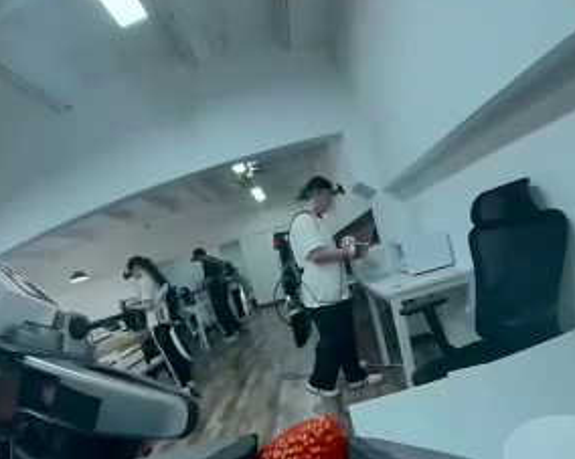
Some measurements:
[request] The point at (565, 451) or the point at (260, 77): which one is farther away from the camera? Tell me briefly.
[reply] The point at (260, 77) sits farther back.
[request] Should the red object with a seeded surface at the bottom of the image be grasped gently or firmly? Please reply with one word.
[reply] Gently
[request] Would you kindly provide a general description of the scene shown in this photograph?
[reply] The photograph shows a bright indoor workspace with white walls, ceiling lights and a wood-patterned floor. Three people wearing dark caps and equipment on their backs stand at tables, while a black office chair is beside a white desk on the right. A red strawberry-like object is visible at the bottom edge, and part of a mechanical arm appears on the left.
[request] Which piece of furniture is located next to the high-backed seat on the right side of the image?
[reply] A white desk
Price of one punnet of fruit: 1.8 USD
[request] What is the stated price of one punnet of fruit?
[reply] 1.8 USD
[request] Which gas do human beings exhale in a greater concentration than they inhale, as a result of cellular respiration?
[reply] Human beings exhale a greater concentration of carbon dioxide than they inhale.
[request] distance from camera to the point at (355, 85)? Tell me briefly.
[reply] 2.66 m or so.
